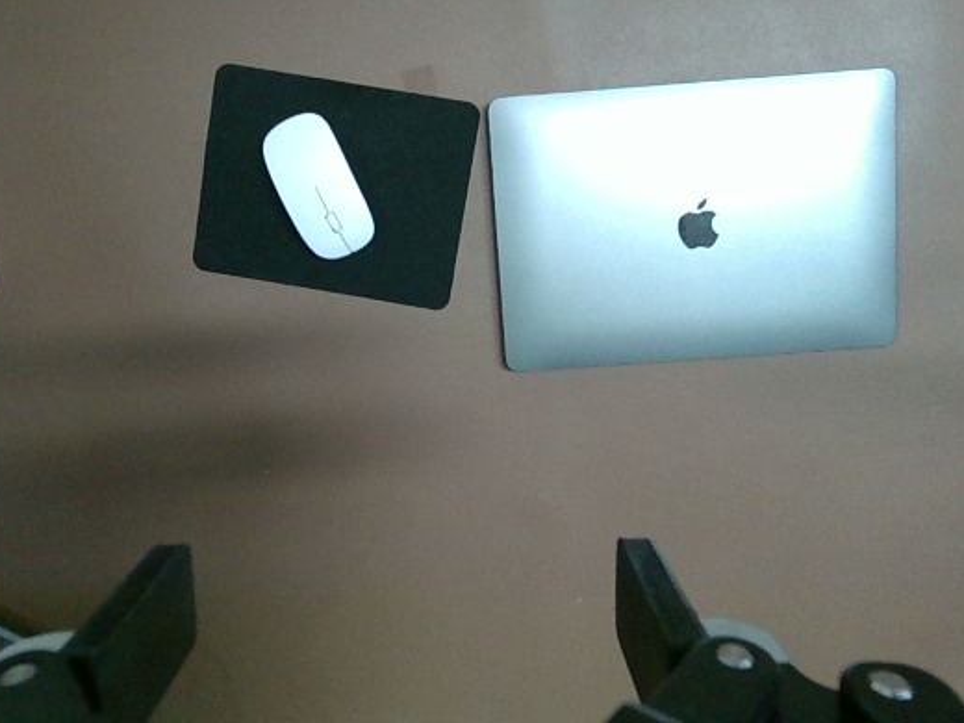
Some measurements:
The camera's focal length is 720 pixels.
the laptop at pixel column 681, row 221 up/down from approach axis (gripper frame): 0.077 m up
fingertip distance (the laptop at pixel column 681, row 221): 0.440 m
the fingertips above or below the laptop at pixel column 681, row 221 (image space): below
